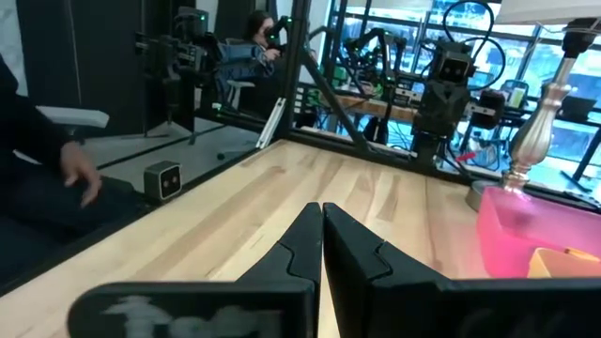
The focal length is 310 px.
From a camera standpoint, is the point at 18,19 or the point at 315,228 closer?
the point at 315,228

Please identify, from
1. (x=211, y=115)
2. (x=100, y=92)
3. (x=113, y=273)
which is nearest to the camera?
(x=113, y=273)

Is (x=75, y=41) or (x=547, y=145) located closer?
(x=547, y=145)

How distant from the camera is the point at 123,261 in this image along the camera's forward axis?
0.32 m

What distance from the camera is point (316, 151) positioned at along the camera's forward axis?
77.7 centimetres

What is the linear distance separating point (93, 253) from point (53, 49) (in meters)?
2.64

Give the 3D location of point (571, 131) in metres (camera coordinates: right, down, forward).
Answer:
(2.957, -0.399, 3.274)

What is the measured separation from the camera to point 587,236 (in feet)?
1.56

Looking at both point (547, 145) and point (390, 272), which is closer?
point (390, 272)

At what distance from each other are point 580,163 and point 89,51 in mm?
4952

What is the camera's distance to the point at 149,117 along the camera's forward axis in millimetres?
3239

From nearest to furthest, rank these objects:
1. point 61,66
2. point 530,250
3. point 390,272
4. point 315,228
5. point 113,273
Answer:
point 390,272 → point 315,228 → point 113,273 → point 530,250 → point 61,66

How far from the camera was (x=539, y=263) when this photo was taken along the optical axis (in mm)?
323

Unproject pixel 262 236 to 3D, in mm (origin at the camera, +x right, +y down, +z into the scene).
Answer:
(-48, 89, 402)

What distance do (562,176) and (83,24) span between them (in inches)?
191.91

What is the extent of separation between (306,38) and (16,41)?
2.20 metres

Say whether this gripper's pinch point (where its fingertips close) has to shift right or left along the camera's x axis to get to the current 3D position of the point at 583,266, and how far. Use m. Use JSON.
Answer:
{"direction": "right", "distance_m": 0.299}

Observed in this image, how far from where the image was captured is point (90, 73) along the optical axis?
99.21 inches

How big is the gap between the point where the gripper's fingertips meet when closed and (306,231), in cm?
2.7

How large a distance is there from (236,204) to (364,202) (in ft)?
0.75

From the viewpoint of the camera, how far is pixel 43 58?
2176 millimetres

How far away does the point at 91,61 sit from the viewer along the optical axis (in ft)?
8.20

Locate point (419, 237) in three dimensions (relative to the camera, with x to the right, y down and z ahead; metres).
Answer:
(0.182, 0.104, 0.461)

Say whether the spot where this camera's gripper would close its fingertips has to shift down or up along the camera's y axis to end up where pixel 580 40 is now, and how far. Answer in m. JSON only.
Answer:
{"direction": "up", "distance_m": 0.211}

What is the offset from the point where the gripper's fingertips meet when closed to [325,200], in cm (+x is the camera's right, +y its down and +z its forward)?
(3.5, 3.6, 41.9)

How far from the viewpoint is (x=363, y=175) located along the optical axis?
67.5cm

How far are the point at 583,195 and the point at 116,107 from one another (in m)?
3.25
